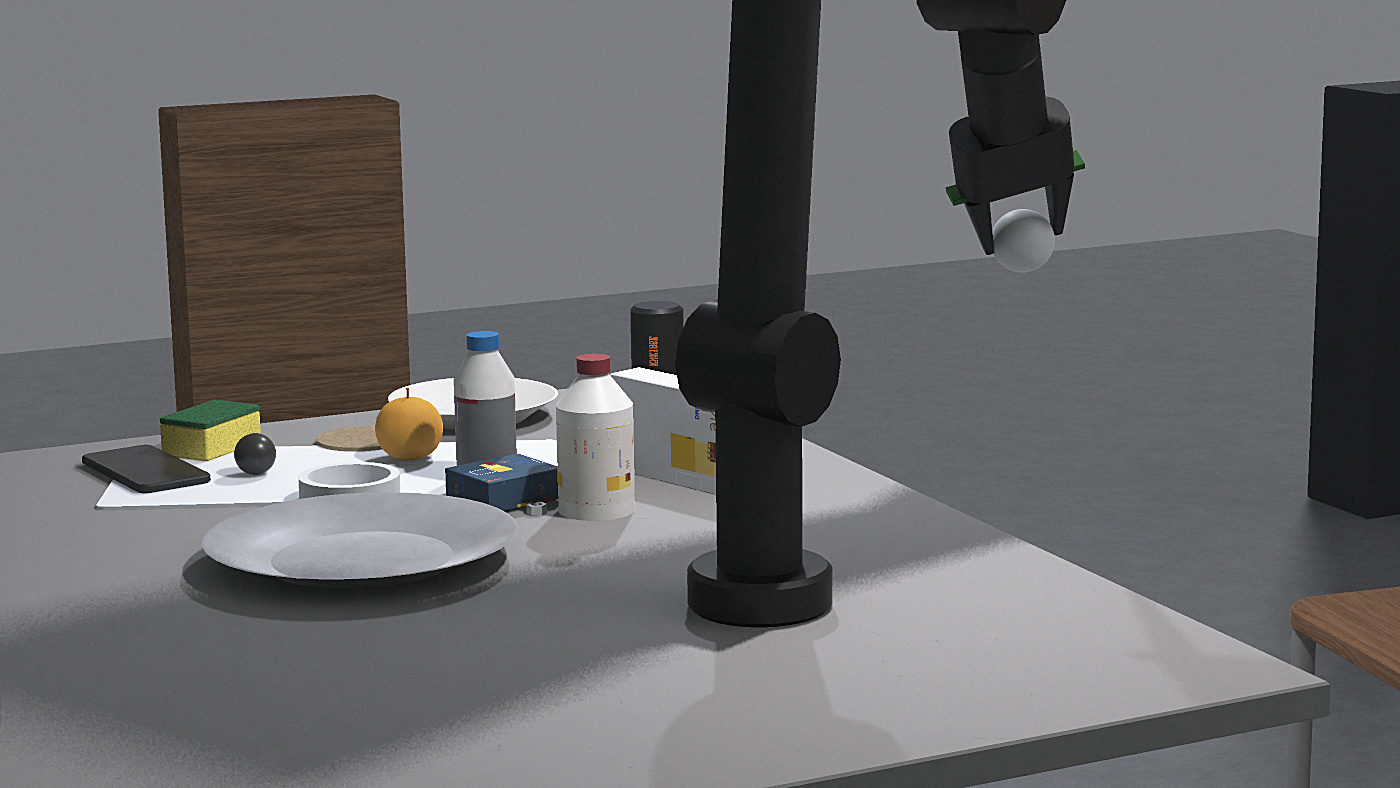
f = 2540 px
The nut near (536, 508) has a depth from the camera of 2.3 meters.
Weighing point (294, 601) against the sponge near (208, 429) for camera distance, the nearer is point (294, 601).
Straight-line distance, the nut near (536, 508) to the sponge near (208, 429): 0.4 meters.
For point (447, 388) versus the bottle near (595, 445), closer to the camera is the bottle near (595, 445).
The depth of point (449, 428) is 2.6 meters.
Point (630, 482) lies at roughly 2.3 meters from the camera.
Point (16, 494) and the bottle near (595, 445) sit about 0.6 meters from each other.
